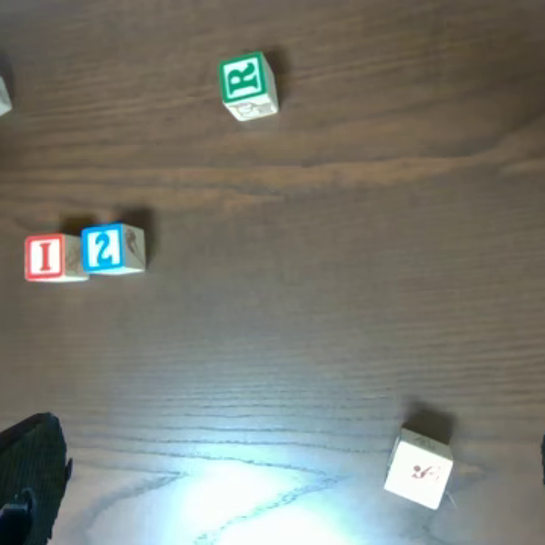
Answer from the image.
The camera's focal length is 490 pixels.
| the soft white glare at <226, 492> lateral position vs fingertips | Left 4.8 centimetres. |
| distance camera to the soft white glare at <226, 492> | 32.4 centimetres. |
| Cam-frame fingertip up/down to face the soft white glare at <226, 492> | Down. |
